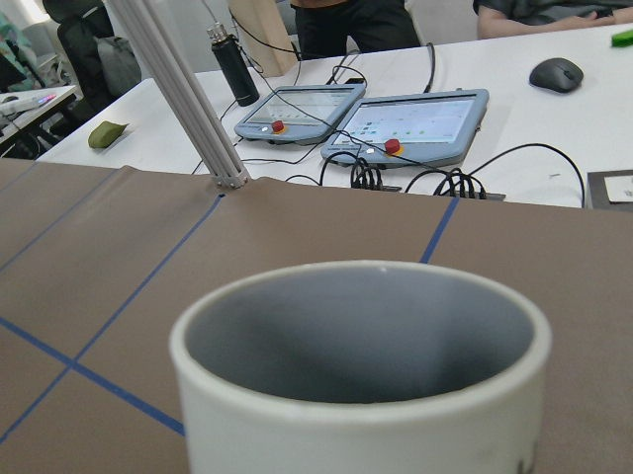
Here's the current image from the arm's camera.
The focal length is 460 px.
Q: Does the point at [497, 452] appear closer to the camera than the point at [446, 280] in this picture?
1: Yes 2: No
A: 1
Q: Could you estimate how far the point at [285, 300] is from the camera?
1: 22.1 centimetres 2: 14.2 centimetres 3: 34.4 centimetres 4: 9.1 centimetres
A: 2
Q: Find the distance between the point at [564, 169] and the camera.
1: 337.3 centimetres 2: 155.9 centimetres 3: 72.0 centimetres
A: 3
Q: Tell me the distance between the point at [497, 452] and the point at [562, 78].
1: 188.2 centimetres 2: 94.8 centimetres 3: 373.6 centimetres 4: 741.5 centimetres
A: 2
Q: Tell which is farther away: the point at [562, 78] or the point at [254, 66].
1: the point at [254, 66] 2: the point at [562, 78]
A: 1
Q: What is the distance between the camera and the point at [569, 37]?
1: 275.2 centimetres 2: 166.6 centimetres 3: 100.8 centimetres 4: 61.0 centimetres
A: 3
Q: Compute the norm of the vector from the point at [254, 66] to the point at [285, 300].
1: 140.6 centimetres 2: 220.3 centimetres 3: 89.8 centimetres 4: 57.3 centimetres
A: 1
